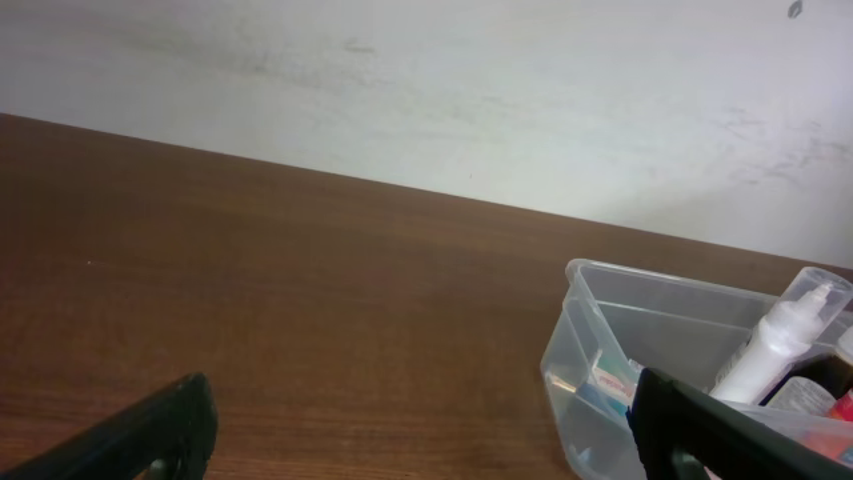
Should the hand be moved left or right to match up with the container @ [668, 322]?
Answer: Right.
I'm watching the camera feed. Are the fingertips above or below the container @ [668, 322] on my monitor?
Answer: Below.
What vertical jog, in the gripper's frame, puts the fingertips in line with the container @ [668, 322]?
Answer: Down 5.6 inches.
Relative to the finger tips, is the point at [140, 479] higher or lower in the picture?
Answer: Lower.
